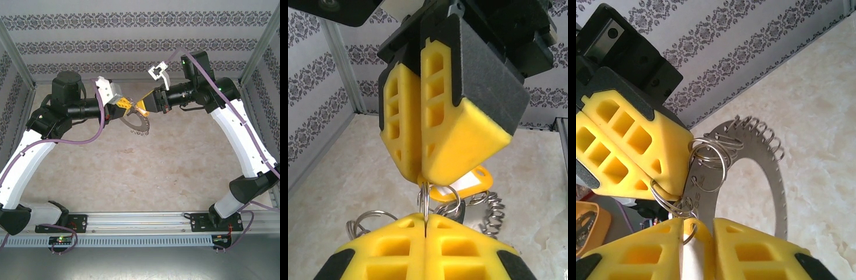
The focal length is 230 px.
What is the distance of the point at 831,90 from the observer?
59.1 cm

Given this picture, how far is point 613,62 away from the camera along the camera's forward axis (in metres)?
0.140

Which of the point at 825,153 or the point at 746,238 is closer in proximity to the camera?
the point at 746,238

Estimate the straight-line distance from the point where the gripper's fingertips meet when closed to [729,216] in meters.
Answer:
0.470

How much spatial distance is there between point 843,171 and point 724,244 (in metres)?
0.476

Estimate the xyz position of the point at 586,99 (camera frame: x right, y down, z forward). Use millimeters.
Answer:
(-66, -21, 112)

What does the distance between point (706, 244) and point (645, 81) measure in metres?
0.117

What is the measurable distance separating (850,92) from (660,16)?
0.511 m

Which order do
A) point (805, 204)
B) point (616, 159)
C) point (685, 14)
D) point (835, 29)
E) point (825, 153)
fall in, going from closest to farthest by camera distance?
1. point (616, 159)
2. point (805, 204)
3. point (825, 153)
4. point (685, 14)
5. point (835, 29)

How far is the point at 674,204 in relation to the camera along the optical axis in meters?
0.107

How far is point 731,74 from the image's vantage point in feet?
2.563

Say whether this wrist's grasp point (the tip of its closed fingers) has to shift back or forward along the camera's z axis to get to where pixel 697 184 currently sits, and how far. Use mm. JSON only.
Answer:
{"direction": "forward", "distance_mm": 25}

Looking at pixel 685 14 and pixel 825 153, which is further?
pixel 685 14

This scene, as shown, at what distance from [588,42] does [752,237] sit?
133 mm

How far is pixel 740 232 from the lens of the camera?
0.077 metres

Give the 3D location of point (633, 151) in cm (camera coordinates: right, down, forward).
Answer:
(-3.9, 0.6, 10.6)

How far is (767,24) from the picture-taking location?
71.0 cm

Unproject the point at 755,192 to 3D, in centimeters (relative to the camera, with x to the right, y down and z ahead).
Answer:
(9.2, 12.2, 54.1)

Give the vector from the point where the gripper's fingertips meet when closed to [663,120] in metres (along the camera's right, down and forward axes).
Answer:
(-0.018, -0.045, 0.013)

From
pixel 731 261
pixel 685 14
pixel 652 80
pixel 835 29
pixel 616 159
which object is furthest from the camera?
pixel 835 29

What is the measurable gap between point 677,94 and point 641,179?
68.8 centimetres

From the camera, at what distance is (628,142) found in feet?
0.350

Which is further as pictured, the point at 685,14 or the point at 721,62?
the point at 721,62

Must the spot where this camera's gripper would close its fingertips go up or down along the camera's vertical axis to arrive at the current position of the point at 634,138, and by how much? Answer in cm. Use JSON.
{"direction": "up", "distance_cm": 3.7}

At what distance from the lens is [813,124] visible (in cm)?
56.3

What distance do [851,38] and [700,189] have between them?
717mm

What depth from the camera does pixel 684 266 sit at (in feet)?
0.272
